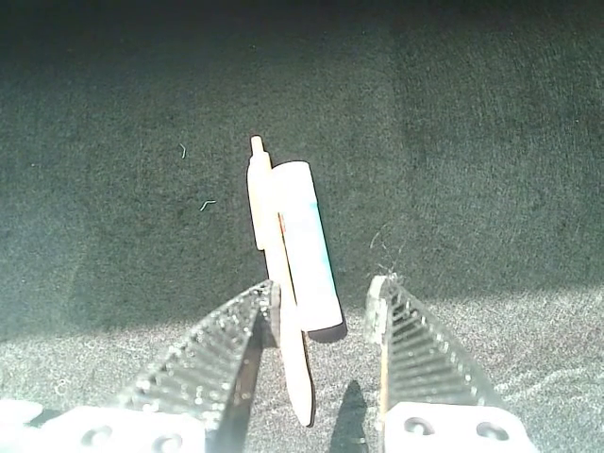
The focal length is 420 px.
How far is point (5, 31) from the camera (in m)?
0.254
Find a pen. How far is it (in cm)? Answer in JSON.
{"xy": [265, 217], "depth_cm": 22.6}
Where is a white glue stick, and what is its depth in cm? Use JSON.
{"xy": [319, 311], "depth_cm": 21.6}
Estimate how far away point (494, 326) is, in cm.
21.5
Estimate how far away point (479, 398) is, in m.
0.085
